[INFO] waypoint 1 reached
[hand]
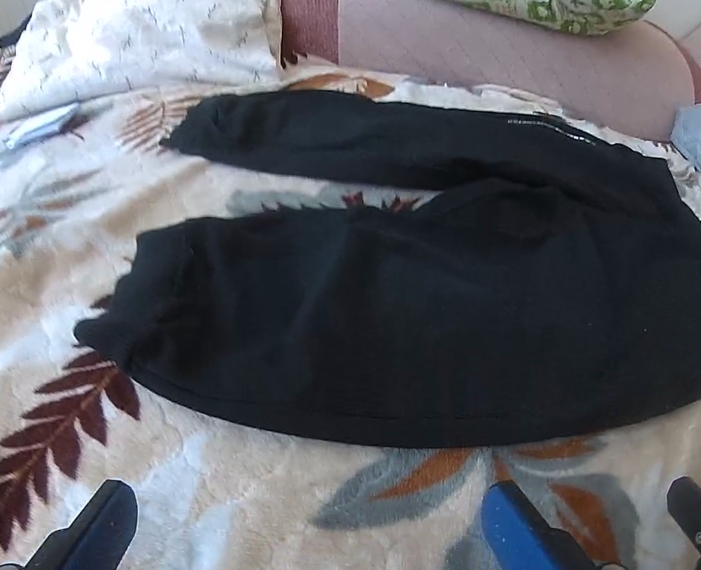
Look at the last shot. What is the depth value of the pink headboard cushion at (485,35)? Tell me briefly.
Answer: It's 520 millimetres away.
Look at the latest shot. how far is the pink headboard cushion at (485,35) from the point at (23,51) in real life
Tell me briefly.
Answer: The distance is about 650 millimetres.
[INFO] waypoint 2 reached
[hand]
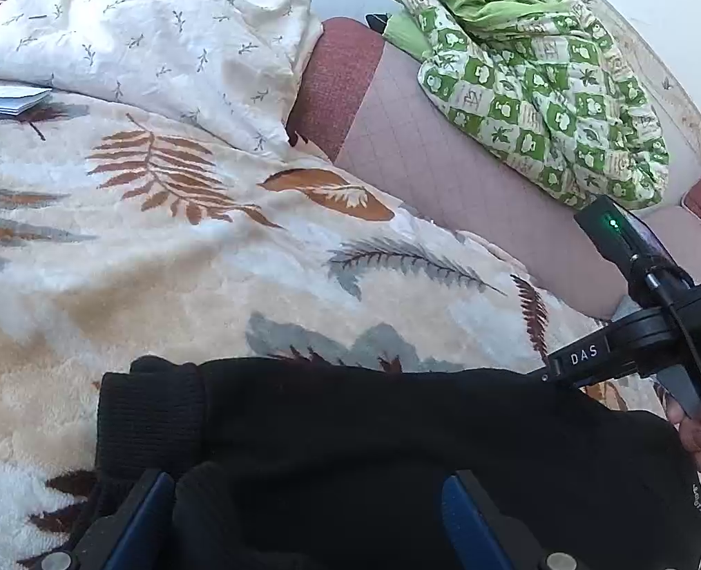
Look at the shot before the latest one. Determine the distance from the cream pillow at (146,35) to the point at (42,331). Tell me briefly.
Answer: The distance is about 422 millimetres.
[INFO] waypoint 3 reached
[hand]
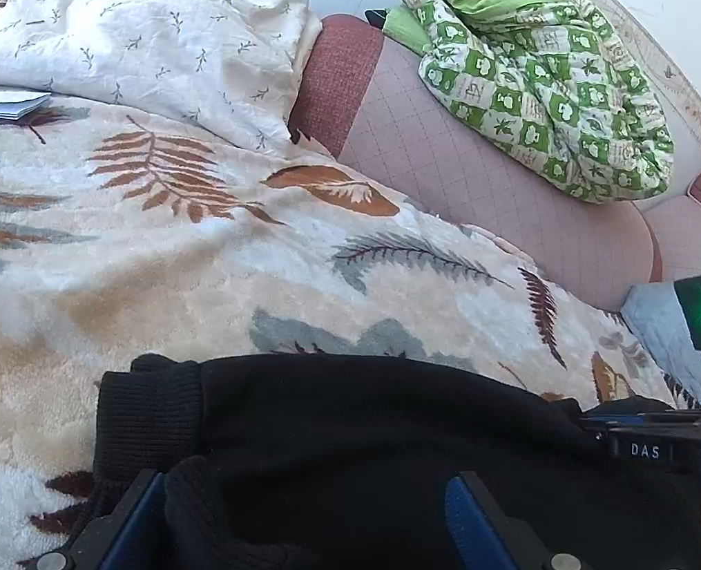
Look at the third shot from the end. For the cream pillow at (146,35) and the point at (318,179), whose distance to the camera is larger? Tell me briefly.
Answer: The cream pillow at (146,35) lies farther out.
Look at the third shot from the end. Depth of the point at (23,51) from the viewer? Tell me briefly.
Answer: I'd say 403 millimetres.
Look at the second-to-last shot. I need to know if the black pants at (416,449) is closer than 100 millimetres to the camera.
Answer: No.
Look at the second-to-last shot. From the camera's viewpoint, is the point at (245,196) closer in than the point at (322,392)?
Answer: No.
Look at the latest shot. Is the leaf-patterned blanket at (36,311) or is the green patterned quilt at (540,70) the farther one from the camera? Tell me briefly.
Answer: That would be the green patterned quilt.
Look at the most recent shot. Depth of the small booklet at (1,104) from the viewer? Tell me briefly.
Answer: It's about 246 millimetres away.
